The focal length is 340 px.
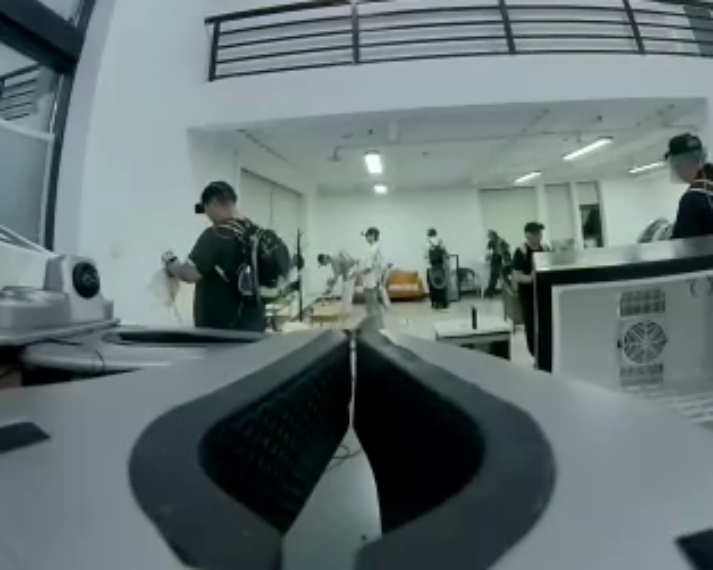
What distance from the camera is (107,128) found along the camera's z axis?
198.6 cm

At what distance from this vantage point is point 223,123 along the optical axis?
2.857 metres

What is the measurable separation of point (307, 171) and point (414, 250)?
2116 mm

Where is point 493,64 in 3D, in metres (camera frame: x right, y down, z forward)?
(1.251, -1.852, 2.470)

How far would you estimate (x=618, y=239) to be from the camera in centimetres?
496.0

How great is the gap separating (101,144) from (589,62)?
4.193m

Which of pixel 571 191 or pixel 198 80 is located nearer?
pixel 198 80

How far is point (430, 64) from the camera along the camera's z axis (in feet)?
8.316

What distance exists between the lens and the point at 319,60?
2.777m

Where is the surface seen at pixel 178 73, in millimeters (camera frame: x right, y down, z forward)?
(-1686, -1825, 2528)

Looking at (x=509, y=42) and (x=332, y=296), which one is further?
(x=332, y=296)

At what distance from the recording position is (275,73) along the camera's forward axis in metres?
2.711

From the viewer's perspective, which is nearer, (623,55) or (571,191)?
(623,55)

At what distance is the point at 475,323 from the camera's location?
2918 millimetres

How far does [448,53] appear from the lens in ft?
8.662

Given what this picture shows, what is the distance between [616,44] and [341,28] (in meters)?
2.879

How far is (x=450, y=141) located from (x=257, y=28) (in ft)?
8.872

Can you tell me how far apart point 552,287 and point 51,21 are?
3.091 metres

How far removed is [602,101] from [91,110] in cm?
425.2

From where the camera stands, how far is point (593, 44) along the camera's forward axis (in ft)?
7.984

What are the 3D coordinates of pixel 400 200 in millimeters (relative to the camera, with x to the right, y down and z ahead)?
(724, -1326, 5446)
